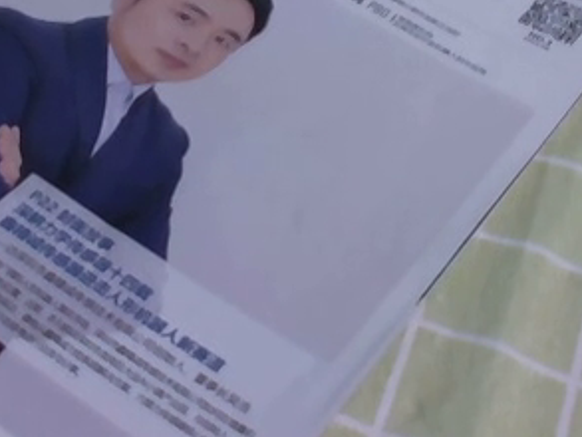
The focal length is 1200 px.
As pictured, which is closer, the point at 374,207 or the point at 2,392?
the point at 2,392

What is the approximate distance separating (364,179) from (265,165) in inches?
1.27

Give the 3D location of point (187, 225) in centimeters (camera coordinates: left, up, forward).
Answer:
(3.1, -0.2, 36.5)

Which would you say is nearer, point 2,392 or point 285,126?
point 2,392

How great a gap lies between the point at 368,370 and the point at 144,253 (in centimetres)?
7.4

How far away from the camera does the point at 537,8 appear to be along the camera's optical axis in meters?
0.451

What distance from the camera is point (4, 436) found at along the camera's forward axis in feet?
1.031

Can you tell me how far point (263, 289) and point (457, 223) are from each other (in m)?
0.069

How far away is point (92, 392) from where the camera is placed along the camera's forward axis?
1.069ft

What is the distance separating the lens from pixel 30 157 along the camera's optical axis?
370 millimetres

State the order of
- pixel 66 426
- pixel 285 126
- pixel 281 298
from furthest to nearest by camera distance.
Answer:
pixel 285 126, pixel 281 298, pixel 66 426

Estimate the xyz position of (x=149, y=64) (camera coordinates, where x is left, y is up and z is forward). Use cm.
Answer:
(4.7, 5.2, 40.2)

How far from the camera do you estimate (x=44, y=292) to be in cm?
34.2

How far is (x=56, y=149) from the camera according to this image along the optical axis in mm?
373

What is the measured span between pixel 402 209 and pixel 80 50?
0.120 meters

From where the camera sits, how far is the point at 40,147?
1.223 ft

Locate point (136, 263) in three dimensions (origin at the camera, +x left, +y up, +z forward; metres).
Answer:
(0.046, -0.013, 0.353)

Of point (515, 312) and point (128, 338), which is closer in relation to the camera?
point (128, 338)

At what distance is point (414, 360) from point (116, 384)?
0.086 metres

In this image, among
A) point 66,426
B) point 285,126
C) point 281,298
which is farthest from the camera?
point 285,126

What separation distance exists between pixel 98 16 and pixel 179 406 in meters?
0.151

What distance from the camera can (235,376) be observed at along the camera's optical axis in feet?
1.102

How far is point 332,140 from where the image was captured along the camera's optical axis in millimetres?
395
